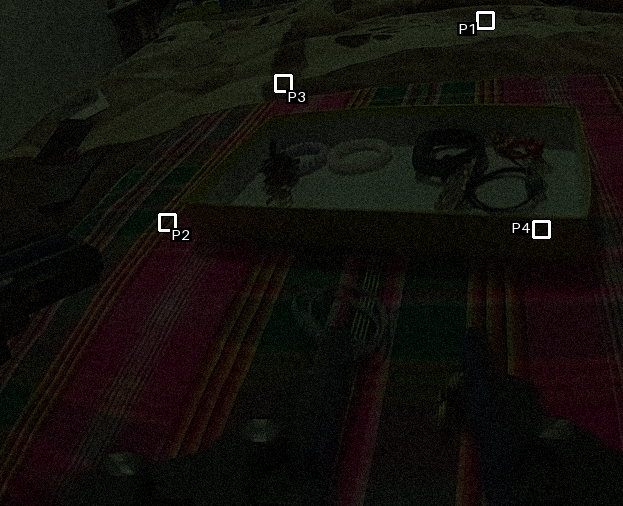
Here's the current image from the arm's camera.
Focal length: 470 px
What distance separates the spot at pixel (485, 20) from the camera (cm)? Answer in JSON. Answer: {"result_cm": 91.0}
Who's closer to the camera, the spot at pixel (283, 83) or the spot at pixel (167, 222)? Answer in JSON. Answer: {"result": "spot at pixel (167, 222)"}
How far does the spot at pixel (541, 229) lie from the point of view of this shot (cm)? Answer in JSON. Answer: {"result_cm": 22.8}
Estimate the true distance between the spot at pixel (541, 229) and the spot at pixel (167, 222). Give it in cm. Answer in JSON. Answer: {"result_cm": 30.2}
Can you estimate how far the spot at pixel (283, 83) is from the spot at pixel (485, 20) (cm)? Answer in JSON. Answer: {"result_cm": 50.8}
